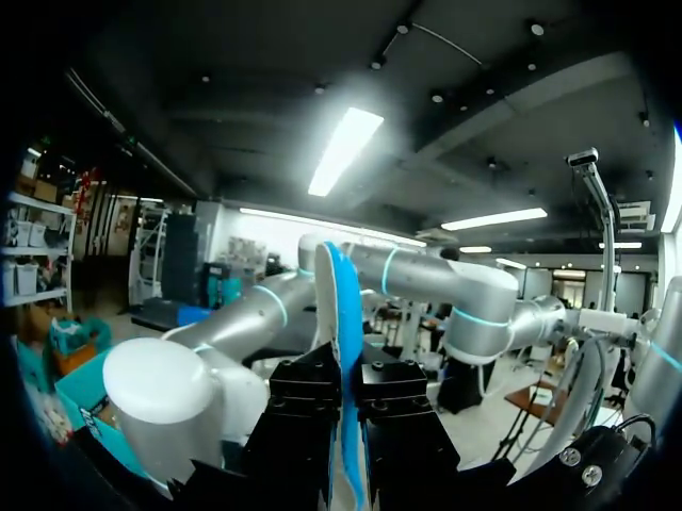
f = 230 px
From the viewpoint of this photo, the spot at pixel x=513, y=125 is 1.60 meters away.
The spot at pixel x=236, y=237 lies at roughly 4.76 meters from the camera.
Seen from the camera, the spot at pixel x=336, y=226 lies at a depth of 5.15 meters.
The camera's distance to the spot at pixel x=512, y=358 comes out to 2.96 meters.
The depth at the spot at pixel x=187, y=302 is 1.41 meters.
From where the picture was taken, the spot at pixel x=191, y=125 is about 2.32 meters away.
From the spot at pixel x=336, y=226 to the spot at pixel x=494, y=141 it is 3.80 meters.
